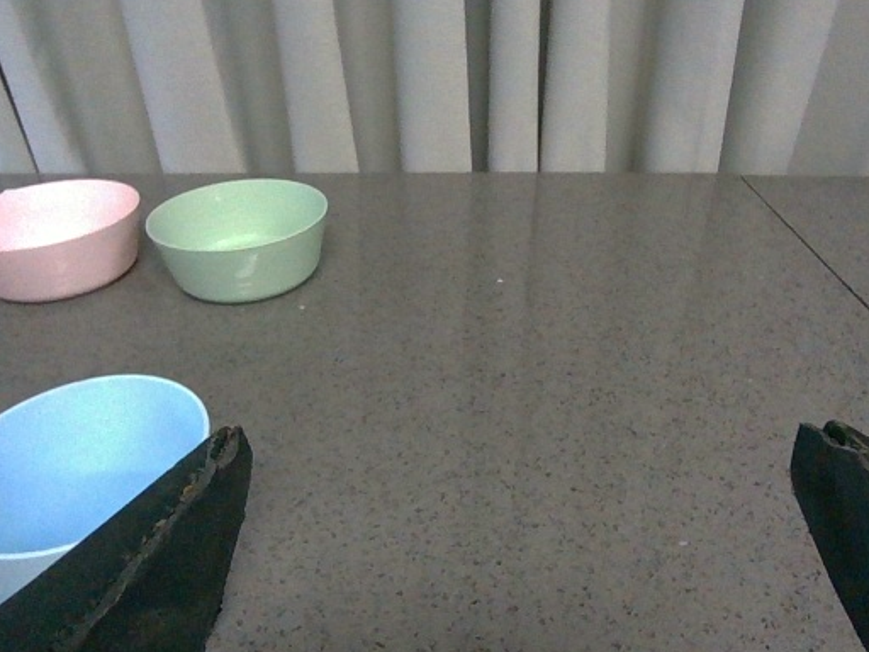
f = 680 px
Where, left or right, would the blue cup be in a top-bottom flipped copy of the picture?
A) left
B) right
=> A
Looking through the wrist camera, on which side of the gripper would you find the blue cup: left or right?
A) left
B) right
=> A
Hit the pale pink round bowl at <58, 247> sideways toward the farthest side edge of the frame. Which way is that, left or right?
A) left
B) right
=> B
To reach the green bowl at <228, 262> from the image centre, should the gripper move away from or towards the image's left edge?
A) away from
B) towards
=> B
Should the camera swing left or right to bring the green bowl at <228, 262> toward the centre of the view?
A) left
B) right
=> A
